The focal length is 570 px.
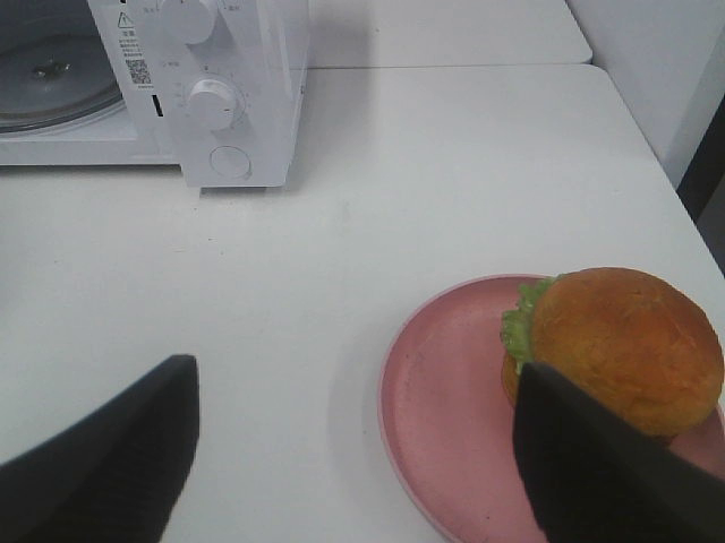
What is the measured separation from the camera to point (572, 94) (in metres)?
0.619

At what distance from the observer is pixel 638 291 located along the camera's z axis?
0.295m

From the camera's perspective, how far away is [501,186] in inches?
20.52

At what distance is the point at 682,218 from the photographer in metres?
0.487

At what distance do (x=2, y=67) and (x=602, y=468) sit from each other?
2.303 feet

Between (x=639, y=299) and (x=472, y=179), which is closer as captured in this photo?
(x=639, y=299)

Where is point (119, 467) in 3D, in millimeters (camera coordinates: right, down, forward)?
(-34, 31, 80)

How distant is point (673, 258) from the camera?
45.6cm

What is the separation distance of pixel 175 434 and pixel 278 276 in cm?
35.9

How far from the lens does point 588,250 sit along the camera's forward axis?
0.464m

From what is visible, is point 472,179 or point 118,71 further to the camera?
point 472,179

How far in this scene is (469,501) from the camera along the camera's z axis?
32.4 cm

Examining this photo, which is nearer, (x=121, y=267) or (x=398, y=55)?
(x=121, y=267)

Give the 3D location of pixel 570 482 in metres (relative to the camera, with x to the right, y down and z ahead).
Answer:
(0.034, 0.038, 0.094)

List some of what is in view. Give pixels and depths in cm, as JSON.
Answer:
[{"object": "burger", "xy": [617, 345], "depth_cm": 28.7}, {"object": "pink plate", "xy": [453, 412], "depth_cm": 36.2}]

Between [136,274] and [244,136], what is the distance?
144mm

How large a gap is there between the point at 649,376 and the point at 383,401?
149 mm

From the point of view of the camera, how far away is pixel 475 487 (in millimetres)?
330
